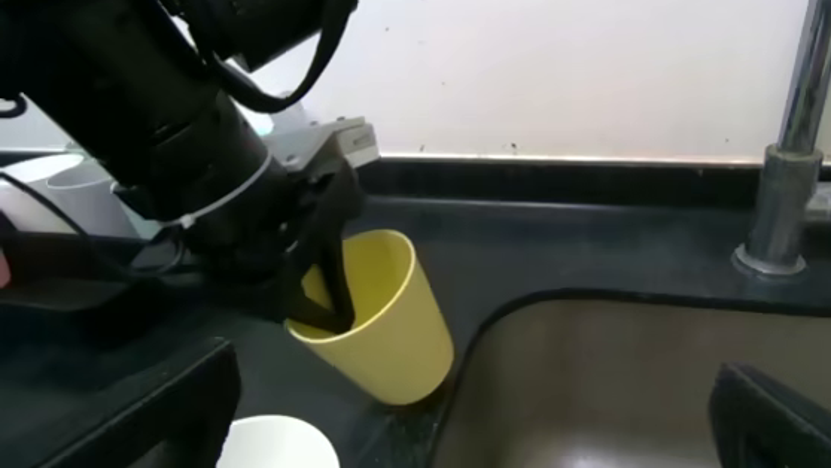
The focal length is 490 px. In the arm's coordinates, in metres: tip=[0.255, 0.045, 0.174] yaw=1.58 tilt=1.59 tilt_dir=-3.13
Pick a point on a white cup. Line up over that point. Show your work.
White cup: pixel (273, 440)
Spot straight below the gripper: below the image
Gap right in the image ≈ -0.126 m
Gap up in the image ≈ 0.101 m
Image right, in the arm's axes = (cos(yaw), sin(yaw)) = (cos(1.58), sin(1.58)) = (-0.009, 1.000)
Image up, in the arm's axes = (-sin(yaw), cos(yaw)) = (-1.000, -0.009)
Move = gap right * image right + gap up * image up = -0.126 * (-0.009, 1.000) + 0.101 * (-1.000, -0.009) = (-0.100, -0.127) m
Goal = tip + move = (0.255, 0.045) + (-0.100, -0.127) = (0.155, -0.082) m
Length of the move = sqrt((-0.100)^2 + (-0.127)^2) = 0.162 m
Lined up to begin with (within 0.02 m)? 0.162 >= 0.02, so no
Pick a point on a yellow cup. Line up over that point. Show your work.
Yellow cup: pixel (392, 353)
Spot straight below the gripper: below the image
Gap right in the image ≈ -0.054 m
Gap up in the image ≈ 0.114 m
Image right, in the arm's axes = (cos(yaw), sin(yaw)) = (cos(1.58), sin(1.58)) = (-0.009, 1.000)
Image up, in the arm's axes = (-sin(yaw), cos(yaw)) = (-1.000, -0.009)
Move = gap right * image right + gap up * image up = -0.054 * (-0.009, 1.000) + 0.114 * (-1.000, -0.009) = (-0.114, -0.055) m
Goal = tip + move = (0.255, 0.045) + (-0.114, -0.055) = (0.141, -0.010) m
Length of the move = sqrt((-0.114)^2 + (-0.055)^2) = 0.127 m
Lined up to begin with (within 0.02 m)? 0.127 >= 0.02, so no
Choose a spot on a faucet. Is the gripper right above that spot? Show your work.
Faucet: pixel (769, 252)
Spot straight below the gripper: below the image
Gap right in the image ≈ 0.206 m
Gap up in the image ≈ 0.248 m
Image right, in the arm's axes = (cos(yaw), sin(yaw)) = (cos(1.58), sin(1.58)) = (-0.009, 1.000)
Image up, in the arm's axes = (-sin(yaw), cos(yaw)) = (-1.000, -0.009)
Move = gap right * image right + gap up * image up = 0.206 * (-0.009, 1.000) + 0.248 * (-1.000, -0.009) = (-0.250, 0.204) m
Goal = tip + move = (0.255, 0.045) + (-0.250, 0.204) = (0.005, 0.249) m
Length of the move = sqrt((-0.250)^2 + 0.204^2) = 0.323 m
Lined up (within 0.02 m)? 0.323 >= 0.02, so no
